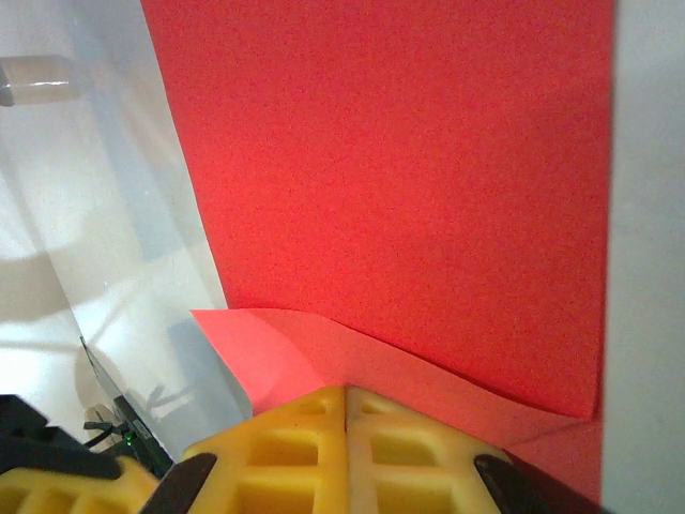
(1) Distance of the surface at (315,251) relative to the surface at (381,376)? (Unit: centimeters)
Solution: about 3.1cm
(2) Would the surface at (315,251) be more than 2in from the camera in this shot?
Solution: yes
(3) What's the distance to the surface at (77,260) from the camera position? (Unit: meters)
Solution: about 0.372m
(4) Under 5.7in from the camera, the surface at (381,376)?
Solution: yes
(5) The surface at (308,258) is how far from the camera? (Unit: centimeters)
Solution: about 9.7cm
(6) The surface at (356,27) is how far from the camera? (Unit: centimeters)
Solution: about 6.7cm
